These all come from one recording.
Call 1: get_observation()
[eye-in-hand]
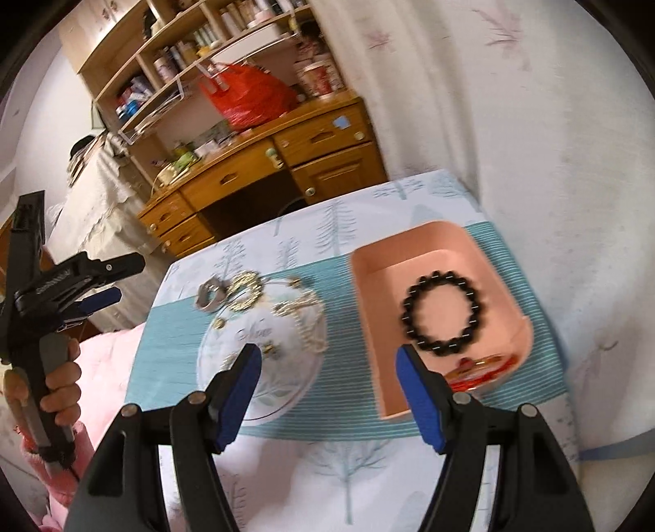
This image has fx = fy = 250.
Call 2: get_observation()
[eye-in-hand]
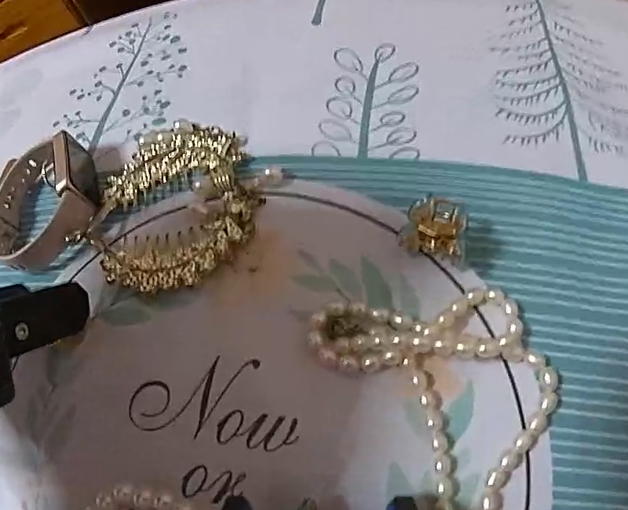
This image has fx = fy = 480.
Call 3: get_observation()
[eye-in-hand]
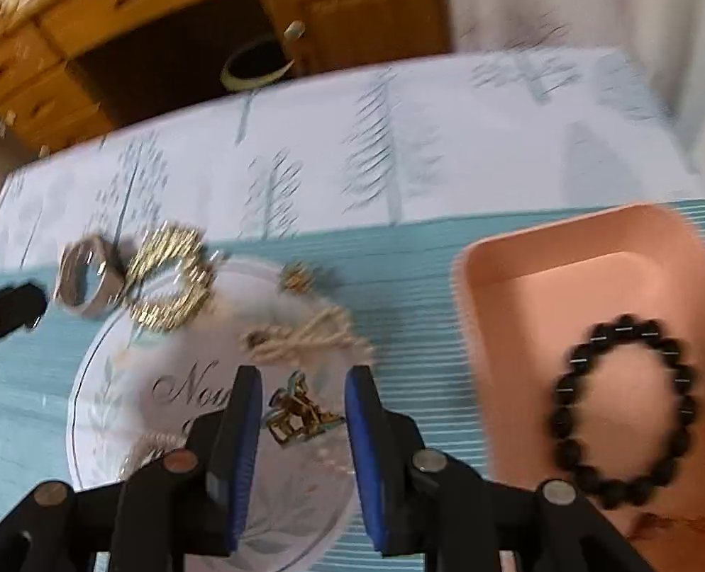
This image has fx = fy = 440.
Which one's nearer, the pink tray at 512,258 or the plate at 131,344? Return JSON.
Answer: {"result": "pink tray"}
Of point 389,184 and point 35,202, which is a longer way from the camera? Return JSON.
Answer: {"result": "point 35,202"}
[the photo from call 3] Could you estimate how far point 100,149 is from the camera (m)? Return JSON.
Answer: {"result_m": 0.361}
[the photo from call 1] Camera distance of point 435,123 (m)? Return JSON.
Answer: {"result_m": 0.397}
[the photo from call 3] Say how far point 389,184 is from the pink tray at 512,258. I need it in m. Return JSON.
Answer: {"result_m": 0.098}
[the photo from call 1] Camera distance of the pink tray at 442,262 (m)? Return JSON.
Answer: {"result_m": 0.271}
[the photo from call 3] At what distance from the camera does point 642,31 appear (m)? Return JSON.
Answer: {"result_m": 0.256}
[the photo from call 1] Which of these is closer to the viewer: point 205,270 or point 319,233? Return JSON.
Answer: {"result": "point 319,233"}
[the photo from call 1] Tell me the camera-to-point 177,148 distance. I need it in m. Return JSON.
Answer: {"result_m": 1.158}
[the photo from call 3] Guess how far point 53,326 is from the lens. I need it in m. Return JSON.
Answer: {"result_m": 0.279}
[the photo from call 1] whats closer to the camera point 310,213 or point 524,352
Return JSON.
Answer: {"result": "point 524,352"}
